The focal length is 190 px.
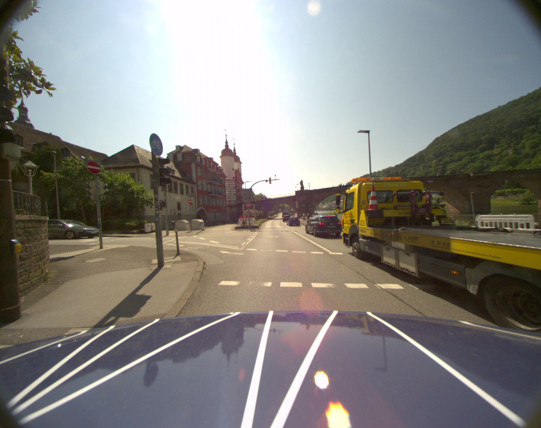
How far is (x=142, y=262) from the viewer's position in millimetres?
6650

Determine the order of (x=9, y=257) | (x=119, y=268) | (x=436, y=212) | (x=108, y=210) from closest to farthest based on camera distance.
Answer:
(x=9, y=257)
(x=436, y=212)
(x=119, y=268)
(x=108, y=210)

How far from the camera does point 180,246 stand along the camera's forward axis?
10544mm

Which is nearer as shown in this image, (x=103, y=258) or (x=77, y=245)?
(x=103, y=258)

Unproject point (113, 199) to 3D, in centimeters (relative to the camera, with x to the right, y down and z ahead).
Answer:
(-1756, -181, 2103)

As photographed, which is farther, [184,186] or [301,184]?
[301,184]

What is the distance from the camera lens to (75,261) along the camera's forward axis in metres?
6.91

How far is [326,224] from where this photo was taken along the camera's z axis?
477 inches

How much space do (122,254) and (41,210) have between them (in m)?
4.08

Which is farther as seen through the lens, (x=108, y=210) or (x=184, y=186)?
(x=184, y=186)

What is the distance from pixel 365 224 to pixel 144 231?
23.6 m

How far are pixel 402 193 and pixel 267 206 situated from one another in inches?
2555

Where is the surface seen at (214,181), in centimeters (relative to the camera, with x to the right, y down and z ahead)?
(-1611, -979, 5320)

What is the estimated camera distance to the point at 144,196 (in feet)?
77.0

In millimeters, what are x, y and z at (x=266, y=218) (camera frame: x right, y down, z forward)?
(-1614, 797, 62485)

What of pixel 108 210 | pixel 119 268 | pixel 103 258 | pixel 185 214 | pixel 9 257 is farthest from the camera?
pixel 185 214

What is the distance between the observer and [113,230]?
1959 centimetres

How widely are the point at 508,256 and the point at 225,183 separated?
66.3 m

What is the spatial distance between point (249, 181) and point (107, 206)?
59.0 ft

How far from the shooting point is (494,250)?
8.97ft

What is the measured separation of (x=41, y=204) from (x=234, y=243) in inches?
315

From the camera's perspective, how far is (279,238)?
533 inches

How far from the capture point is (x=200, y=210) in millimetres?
49032
